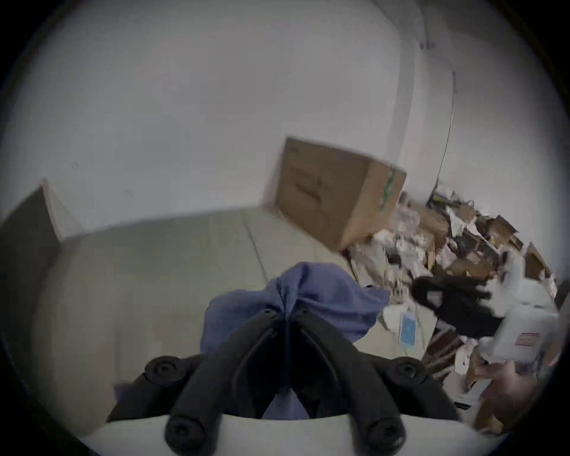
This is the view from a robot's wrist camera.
Operator: depth of the surface at (374, 209)
(in cm) Format: JSON
Robot: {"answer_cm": 79}
Operator: Looking at this photo, what's the depth of the surface at (241, 251) (cm)? Format: JSON
Robot: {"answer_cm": 67}
Operator: Can you tell how far the surface at (430, 264) is from the camera (cm)? Format: JSON
Robot: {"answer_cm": 88}
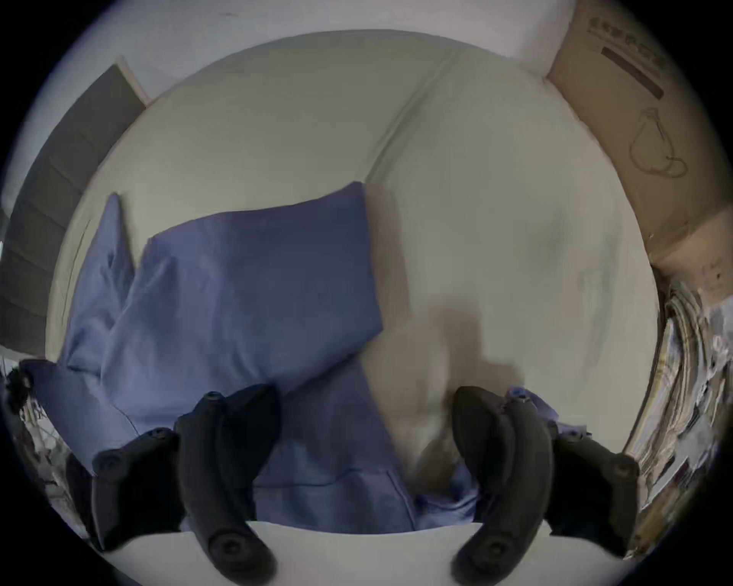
Operator: depth of the surface at (431, 186)
(in cm) Format: JSON
Robot: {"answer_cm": 11}
Operator: Looking at this photo, what's the depth of the surface at (501, 369) (cm)? Format: JSON
Robot: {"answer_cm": 9}
Operator: Can you tell how far the surface at (531, 287) is from the camera (cm)? Format: JSON
Robot: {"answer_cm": 9}
